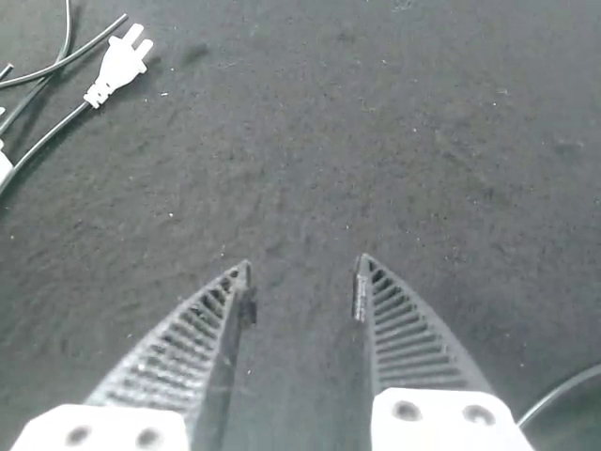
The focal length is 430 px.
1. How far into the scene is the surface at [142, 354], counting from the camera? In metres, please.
0.093 m
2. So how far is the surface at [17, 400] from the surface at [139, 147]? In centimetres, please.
12.5 cm
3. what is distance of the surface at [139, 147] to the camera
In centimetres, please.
22.3 cm
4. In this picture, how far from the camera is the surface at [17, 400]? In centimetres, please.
16.6 cm
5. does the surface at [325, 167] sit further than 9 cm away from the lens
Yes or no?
yes
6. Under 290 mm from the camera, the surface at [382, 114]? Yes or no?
yes
